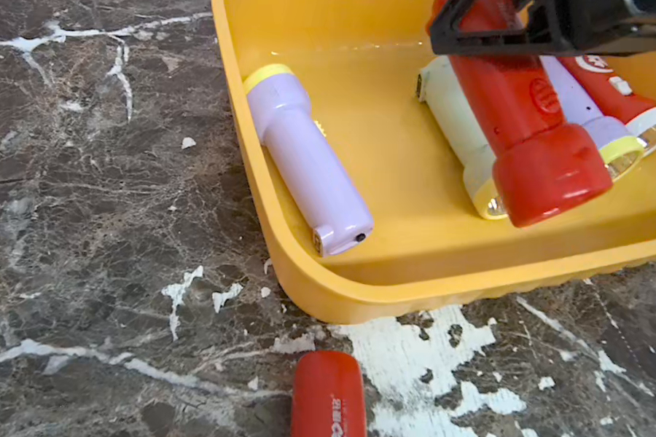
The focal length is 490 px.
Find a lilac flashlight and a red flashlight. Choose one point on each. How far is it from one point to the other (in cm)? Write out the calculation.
Lilac flashlight: pixel (326, 197), depth: about 29.3 cm
Red flashlight: pixel (549, 169), depth: about 21.7 cm
Difference in the image plane: about 9.3 cm
Depth difference = 29.3 - 21.7 = 7.6 cm
Total distance = sqrt(difference in the image plane^2 + depth difference^2) = sqrt(9.3^2 + 7.6^2) = 12.0 cm
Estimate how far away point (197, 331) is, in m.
0.273
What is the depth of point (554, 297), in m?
0.323
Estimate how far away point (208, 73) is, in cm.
37.3
